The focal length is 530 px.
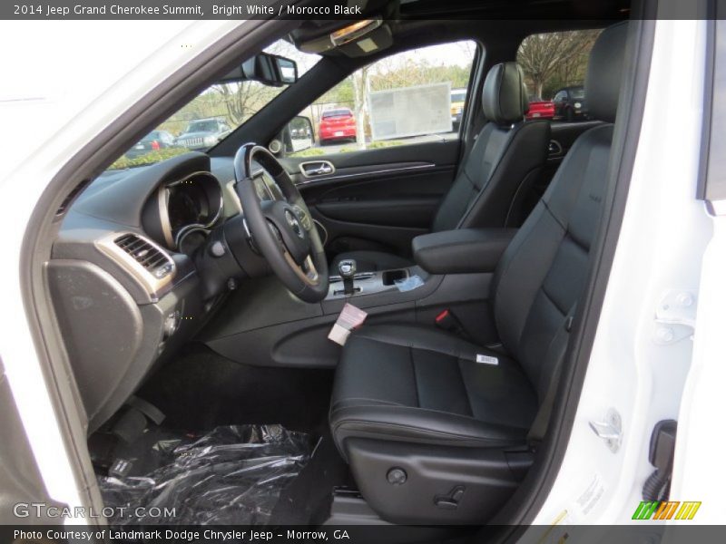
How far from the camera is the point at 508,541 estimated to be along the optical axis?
107cm

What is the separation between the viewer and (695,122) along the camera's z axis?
705 millimetres

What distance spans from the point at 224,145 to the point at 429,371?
5.52 feet

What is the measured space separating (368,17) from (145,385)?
1.68m

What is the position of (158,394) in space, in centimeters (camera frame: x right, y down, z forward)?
(-68, 41, 177)

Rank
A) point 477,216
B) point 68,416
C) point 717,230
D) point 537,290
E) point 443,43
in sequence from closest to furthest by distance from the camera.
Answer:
point 717,230 < point 68,416 < point 537,290 < point 477,216 < point 443,43

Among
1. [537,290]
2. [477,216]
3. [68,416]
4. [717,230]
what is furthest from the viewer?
[477,216]

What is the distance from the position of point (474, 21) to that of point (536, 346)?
6.45 feet

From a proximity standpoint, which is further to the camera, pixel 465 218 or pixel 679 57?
pixel 465 218

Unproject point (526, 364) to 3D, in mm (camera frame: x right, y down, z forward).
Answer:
(446, 251, 1439)

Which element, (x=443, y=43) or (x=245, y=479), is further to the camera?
(x=443, y=43)

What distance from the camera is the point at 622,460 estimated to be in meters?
0.82

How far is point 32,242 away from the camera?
33.6 inches

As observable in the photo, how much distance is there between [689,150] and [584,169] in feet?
2.46

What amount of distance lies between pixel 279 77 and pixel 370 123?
0.55m

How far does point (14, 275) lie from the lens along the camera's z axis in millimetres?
833

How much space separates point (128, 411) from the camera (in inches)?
60.3

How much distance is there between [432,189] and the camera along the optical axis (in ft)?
9.93

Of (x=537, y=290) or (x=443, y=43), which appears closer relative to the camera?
(x=537, y=290)

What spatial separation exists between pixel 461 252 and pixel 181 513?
1.17 meters

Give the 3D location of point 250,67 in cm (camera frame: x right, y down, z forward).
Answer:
(-49, -88, 227)

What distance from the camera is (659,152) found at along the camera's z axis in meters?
0.73

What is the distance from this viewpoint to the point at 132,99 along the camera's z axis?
800 millimetres
